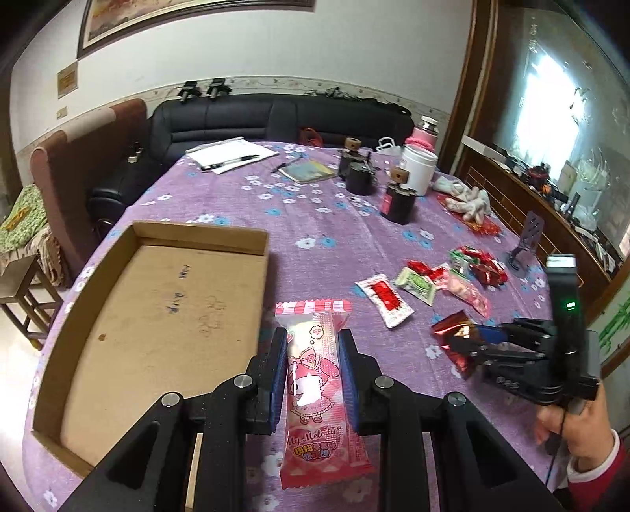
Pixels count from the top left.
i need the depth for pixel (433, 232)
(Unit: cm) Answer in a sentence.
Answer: Pixel (433, 232) appears at a camera distance of 40.5 centimetres.
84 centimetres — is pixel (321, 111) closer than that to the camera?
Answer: no
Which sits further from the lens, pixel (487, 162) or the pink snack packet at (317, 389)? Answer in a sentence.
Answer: Measured from the camera, the farther of the pink snack packet at (317, 389) and pixel (487, 162) is pixel (487, 162).
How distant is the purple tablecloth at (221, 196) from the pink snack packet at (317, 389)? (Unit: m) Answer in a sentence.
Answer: The segment joining the pink snack packet at (317, 389) and the purple tablecloth at (221, 196) has a length of 0.388 metres.
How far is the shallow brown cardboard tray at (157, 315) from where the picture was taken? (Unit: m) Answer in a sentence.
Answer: The distance from the camera to the shallow brown cardboard tray at (157, 315) is 0.214 metres.
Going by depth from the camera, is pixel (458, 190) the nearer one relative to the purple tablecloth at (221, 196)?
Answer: no
